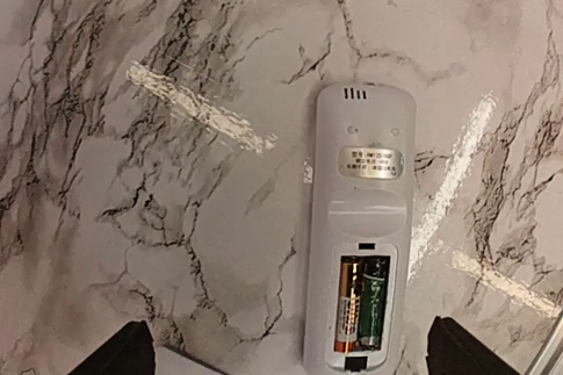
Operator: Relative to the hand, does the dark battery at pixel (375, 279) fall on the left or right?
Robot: In this image, the dark battery at pixel (375, 279) sits on the gripper's right.
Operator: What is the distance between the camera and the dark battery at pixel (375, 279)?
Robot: The estimated depth of the dark battery at pixel (375, 279) from the camera is 15.8 centimetres.
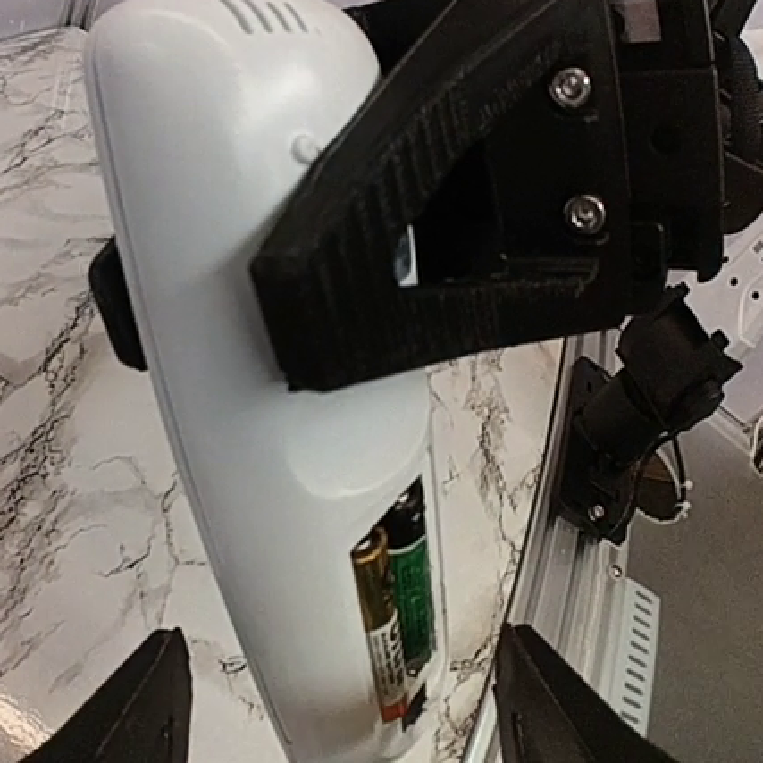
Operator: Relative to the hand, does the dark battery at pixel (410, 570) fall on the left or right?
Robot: In this image, the dark battery at pixel (410, 570) sits on the gripper's right.
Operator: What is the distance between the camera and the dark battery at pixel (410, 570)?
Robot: The estimated depth of the dark battery at pixel (410, 570) from the camera is 9.4 centimetres.
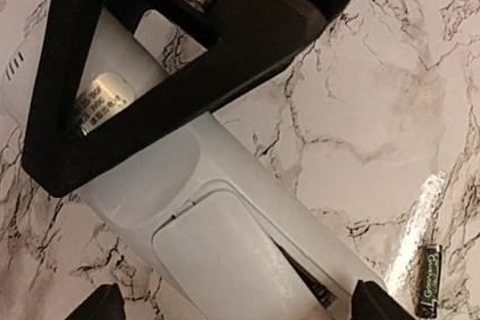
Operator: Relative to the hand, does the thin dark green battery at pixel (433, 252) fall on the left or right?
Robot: In this image, the thin dark green battery at pixel (433, 252) sits on the gripper's right.
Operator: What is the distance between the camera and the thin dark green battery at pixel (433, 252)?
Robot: The estimated depth of the thin dark green battery at pixel (433, 252) from the camera is 18.3 centimetres.
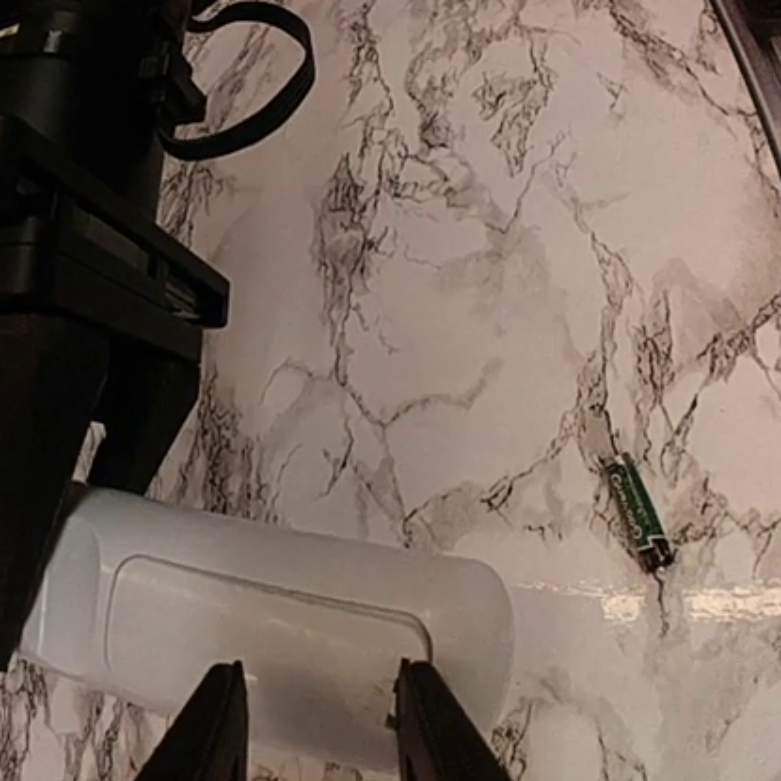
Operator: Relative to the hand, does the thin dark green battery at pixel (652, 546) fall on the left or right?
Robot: In this image, the thin dark green battery at pixel (652, 546) sits on the gripper's right.
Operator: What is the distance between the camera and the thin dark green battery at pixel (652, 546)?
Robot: The estimated depth of the thin dark green battery at pixel (652, 546) from the camera is 18.2 centimetres.
